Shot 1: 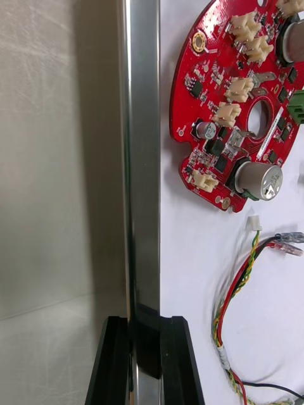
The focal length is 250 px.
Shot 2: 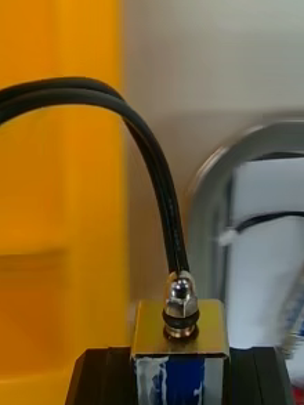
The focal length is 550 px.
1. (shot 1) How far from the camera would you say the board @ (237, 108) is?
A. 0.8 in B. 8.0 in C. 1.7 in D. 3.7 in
D
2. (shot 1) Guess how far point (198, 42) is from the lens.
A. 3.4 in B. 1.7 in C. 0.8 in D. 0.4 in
A
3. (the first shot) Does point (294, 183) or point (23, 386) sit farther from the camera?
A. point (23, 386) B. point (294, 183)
B
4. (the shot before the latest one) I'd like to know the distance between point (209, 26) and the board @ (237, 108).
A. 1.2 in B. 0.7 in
A
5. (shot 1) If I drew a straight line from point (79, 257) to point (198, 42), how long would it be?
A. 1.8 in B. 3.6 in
B
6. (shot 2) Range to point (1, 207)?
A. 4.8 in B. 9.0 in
B
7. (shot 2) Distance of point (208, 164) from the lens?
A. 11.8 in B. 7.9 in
B
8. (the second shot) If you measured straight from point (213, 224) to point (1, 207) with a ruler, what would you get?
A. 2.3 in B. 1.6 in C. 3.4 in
C
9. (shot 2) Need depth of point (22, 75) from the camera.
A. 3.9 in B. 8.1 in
B
